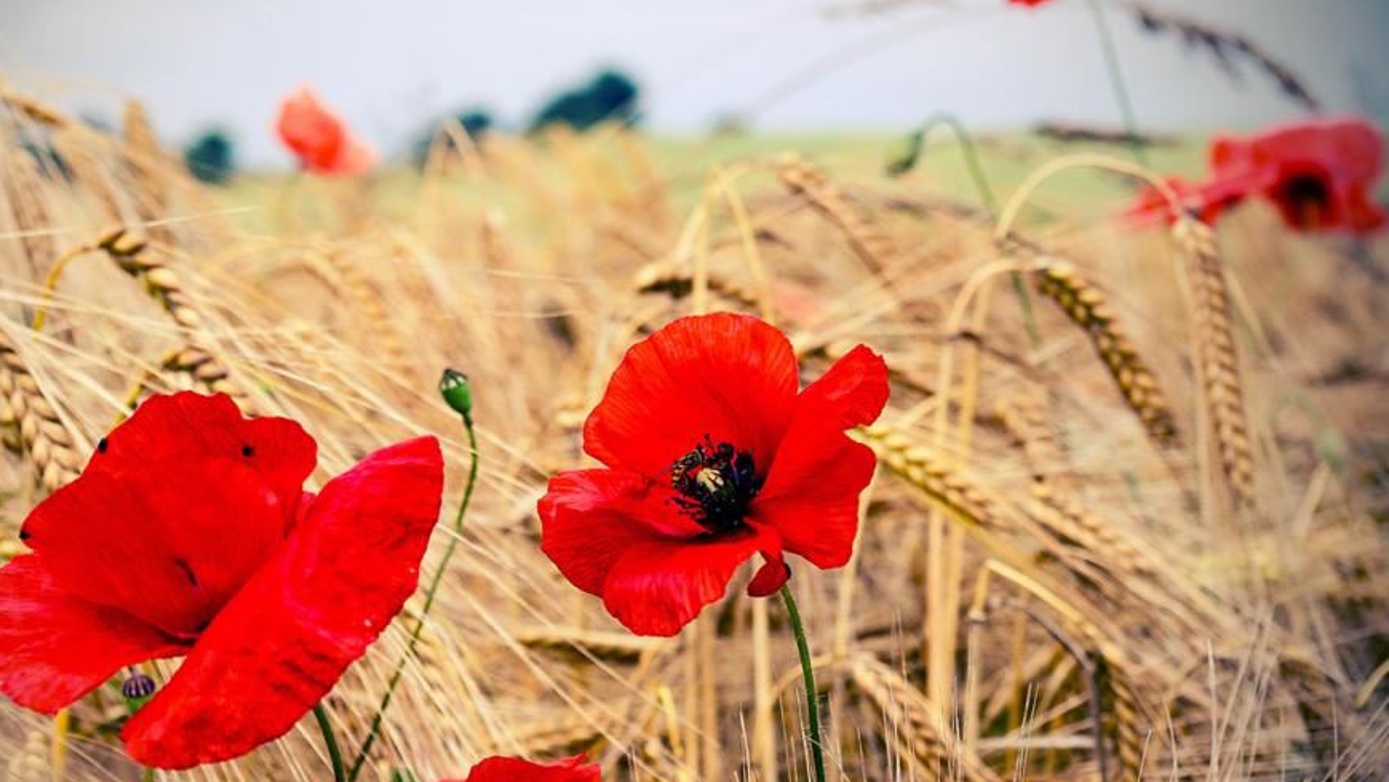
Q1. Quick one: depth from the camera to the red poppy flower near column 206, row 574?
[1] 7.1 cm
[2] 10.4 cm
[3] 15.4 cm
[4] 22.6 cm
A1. 4

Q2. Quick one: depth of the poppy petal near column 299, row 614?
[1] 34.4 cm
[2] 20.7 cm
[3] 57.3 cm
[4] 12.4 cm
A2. 2

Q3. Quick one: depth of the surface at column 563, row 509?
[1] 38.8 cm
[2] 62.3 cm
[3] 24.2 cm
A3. 3

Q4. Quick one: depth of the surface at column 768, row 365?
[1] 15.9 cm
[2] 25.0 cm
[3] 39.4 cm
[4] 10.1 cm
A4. 2

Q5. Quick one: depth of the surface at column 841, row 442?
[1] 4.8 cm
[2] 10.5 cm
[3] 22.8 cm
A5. 3

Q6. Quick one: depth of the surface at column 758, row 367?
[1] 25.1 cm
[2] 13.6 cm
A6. 1

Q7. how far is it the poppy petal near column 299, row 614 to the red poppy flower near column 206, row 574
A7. 2.8 cm.

